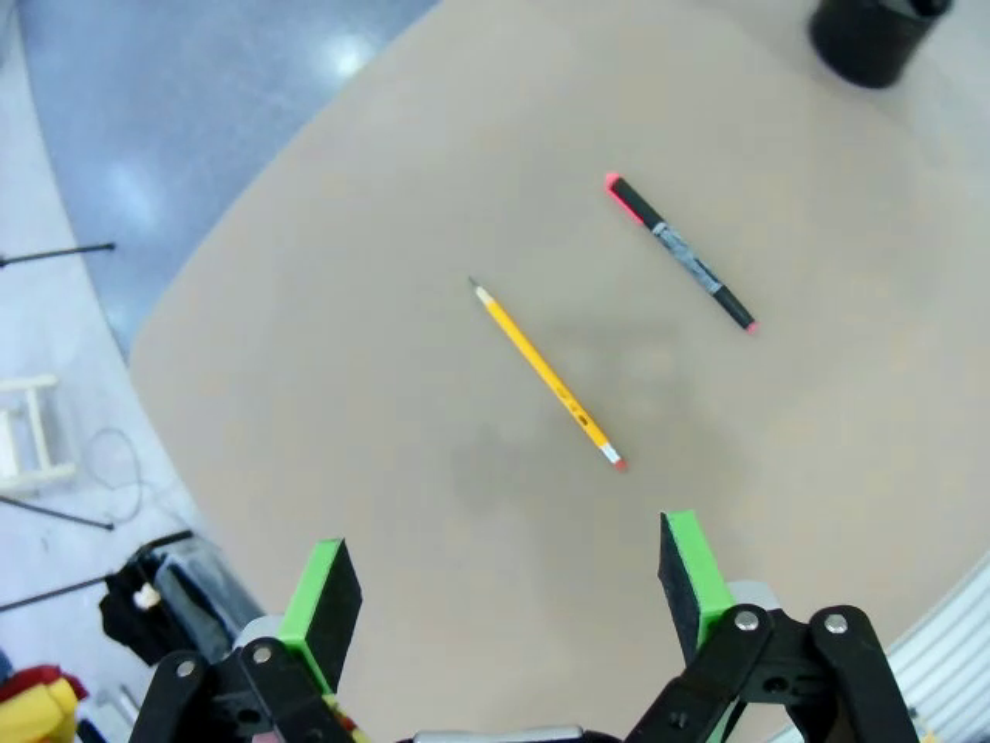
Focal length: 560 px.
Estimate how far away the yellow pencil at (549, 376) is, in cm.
37.4
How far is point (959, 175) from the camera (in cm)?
28.7
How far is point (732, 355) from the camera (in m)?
0.34
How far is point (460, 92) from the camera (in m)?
0.38
